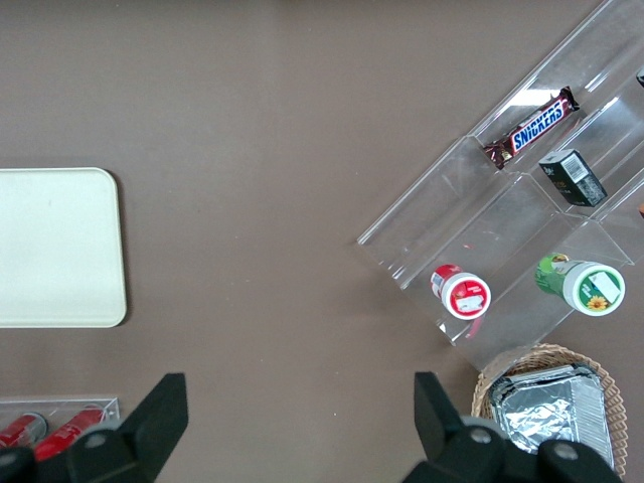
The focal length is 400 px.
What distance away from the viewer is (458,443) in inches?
3.85

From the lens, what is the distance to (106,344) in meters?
0.646

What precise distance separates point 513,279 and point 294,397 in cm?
38.8

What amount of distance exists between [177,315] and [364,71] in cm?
46.7

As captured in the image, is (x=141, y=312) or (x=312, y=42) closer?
(x=312, y=42)

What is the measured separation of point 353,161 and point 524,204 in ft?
0.851

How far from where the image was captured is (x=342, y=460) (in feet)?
2.160

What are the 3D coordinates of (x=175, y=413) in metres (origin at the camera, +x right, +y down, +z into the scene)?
(-0.049, 0.056, 0.129)

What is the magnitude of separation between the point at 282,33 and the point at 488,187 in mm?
371

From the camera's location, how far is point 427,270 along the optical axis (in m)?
0.603

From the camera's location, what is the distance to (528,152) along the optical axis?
1.869 feet

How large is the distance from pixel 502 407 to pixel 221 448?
0.445 m

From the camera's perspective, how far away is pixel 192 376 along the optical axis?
667mm

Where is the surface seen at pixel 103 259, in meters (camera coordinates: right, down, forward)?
(-0.349, 0.032, 0.622)

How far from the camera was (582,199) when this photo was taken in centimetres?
48.0

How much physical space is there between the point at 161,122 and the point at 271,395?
457 mm

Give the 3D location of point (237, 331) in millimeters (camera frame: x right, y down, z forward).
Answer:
(-143, 148, 632)

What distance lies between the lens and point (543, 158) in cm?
51.4

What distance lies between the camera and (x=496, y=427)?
54.1 centimetres

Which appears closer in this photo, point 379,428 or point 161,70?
point 161,70
